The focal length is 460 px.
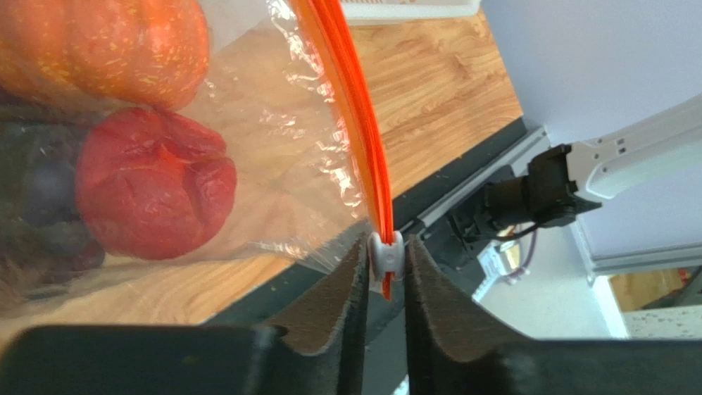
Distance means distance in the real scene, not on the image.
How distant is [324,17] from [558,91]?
2.526 ft

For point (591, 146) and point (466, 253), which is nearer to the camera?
point (591, 146)

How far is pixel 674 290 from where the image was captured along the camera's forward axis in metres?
2.869

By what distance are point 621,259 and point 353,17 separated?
29.13 inches

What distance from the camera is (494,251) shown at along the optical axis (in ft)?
2.016

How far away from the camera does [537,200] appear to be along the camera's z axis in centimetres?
53.3

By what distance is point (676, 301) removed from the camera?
2.748 meters

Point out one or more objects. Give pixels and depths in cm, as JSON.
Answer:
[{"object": "orange-red zipper strip", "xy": [340, 53], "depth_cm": 12.5}, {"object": "white slider", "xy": [386, 252], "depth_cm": 13.3}]

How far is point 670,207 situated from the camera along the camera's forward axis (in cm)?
73.3

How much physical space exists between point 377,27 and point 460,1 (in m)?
0.103

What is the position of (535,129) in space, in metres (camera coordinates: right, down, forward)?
(0.344, -0.126, 0.823)

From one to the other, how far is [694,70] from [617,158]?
1.140 ft

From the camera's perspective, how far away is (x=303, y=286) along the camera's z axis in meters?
0.374

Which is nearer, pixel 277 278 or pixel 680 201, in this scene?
pixel 277 278

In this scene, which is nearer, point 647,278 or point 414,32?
point 414,32

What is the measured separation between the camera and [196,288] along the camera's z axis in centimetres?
33.4

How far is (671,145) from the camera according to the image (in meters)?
0.407

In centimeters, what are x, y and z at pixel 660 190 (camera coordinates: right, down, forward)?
(52.5, -1.2, 73.1)
